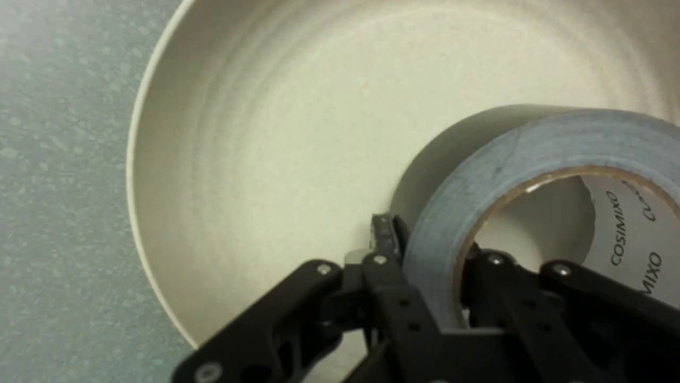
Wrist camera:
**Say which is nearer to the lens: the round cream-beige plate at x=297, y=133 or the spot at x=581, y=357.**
the spot at x=581, y=357

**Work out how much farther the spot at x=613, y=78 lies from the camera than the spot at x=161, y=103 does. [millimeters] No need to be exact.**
roughly 27 millimeters

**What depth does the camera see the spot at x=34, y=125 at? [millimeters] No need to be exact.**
roughly 179 millimeters

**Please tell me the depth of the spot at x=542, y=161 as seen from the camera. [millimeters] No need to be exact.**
roughly 121 millimeters

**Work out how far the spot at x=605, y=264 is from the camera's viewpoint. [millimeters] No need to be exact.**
roughly 166 millimeters

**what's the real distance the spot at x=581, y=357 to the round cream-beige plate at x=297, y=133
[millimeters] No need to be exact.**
roughly 131 millimeters

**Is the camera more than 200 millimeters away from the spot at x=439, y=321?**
no

